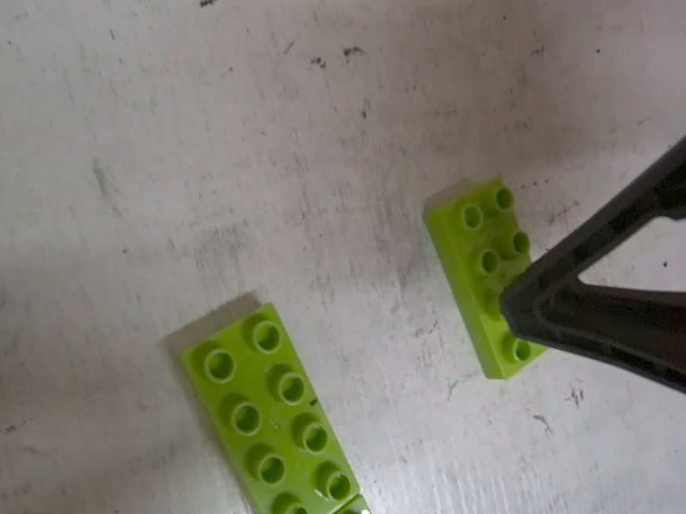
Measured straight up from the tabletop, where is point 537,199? 0 millimetres
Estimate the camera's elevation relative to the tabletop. 154 millimetres
